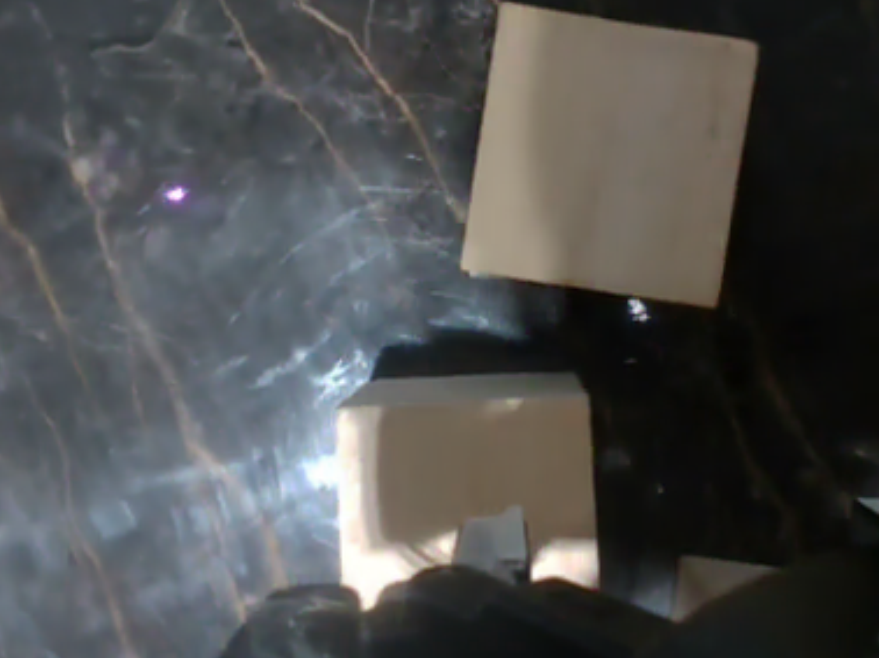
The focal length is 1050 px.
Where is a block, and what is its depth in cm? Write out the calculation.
Pixel: (619, 98)
Edge pixels: (589, 286), (630, 25)
Size in pixels = sqrt((630 - 589)^2 + (286 - 25)^2) = 264 px
Actual size: about 5.9 cm
Depth = focal length * actual size / size in pixels = 1050 * 5.9 / 264 = 23.5 cm
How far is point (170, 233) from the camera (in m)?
0.289
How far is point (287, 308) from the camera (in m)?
0.291
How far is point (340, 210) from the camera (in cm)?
29.0
